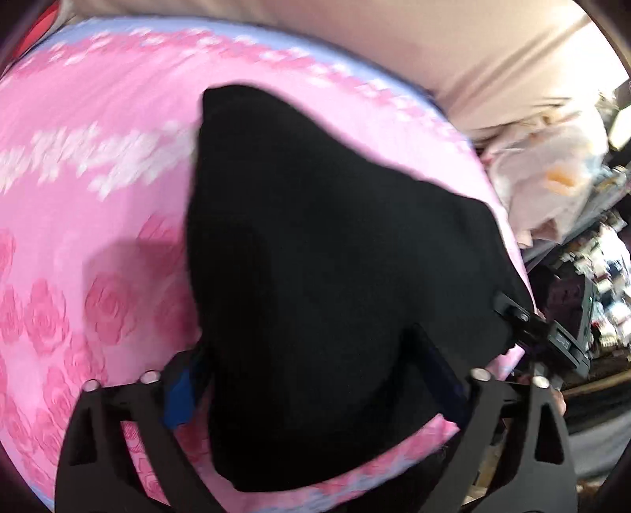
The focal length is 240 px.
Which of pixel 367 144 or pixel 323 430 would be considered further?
pixel 367 144

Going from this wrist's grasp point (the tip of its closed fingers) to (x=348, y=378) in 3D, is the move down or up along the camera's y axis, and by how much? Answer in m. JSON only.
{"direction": "down", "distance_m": 0.023}

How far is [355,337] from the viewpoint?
0.367 feet

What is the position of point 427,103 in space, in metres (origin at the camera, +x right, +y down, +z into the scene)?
(0.319, -0.427, 0.527)

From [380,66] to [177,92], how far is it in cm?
48.9

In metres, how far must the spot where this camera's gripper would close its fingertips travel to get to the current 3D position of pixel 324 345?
0.03

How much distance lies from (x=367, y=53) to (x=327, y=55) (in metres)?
0.09

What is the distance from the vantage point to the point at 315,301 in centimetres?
11.2

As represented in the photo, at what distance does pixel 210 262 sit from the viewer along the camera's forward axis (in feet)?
0.34

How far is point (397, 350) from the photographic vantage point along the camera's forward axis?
0.12m

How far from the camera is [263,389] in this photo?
0.09 m

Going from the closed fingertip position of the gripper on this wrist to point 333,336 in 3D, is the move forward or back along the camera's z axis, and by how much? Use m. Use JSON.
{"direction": "back", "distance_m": 0.022}

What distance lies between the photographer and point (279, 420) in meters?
0.09

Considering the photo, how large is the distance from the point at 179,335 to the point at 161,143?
13.5 cm

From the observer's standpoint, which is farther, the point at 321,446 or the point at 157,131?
the point at 157,131

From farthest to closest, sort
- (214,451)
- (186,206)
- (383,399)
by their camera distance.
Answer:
(186,206) > (383,399) > (214,451)

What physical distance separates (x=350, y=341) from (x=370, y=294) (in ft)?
0.09

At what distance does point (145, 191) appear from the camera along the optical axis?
12.1cm

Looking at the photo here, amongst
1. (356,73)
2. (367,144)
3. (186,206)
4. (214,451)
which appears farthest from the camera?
(356,73)

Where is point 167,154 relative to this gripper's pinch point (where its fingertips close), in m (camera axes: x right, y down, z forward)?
(-0.102, -0.106, 0.007)

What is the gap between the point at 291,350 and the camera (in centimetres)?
9.9

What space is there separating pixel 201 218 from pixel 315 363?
0.09m

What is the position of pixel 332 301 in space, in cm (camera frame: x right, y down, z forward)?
(0.9, 2.2, 11.5)

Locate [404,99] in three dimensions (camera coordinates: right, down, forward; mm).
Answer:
(210, -363, 448)

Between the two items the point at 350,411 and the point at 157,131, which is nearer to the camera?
the point at 350,411

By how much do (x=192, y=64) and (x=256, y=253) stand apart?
267 millimetres

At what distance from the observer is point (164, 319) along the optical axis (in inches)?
4.05
